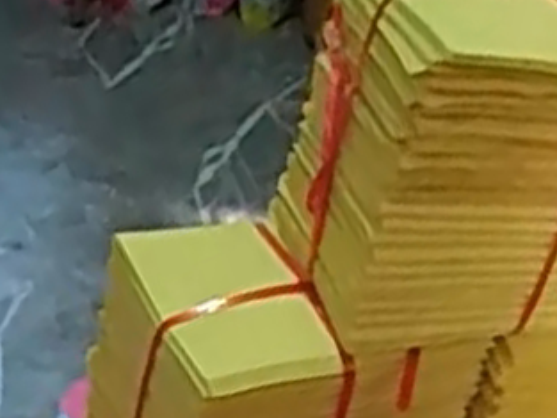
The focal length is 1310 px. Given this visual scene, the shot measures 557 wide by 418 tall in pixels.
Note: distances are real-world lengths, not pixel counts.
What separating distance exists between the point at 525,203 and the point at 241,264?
15.9 centimetres

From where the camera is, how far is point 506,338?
65.0 cm

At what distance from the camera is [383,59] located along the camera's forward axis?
0.604 m

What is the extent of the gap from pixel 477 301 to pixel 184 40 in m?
2.319

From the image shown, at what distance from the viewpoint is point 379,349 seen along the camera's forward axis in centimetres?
63.3

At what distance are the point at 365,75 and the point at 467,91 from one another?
64 mm

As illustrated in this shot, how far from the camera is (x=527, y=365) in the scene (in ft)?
2.139

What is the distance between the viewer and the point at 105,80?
107.96 inches

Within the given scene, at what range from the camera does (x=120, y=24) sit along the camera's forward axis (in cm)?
293.5

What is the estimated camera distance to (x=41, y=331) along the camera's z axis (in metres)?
2.005

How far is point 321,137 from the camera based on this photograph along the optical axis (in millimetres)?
652

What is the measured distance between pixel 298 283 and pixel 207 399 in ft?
0.291

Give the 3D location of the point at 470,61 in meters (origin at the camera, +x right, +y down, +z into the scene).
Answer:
(0.078, -0.061, 0.552)

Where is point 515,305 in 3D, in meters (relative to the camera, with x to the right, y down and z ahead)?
(0.112, 0.046, 0.638)

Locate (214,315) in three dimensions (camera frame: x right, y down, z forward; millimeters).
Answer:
(-31, 52, 637)

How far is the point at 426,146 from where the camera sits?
0.576 metres
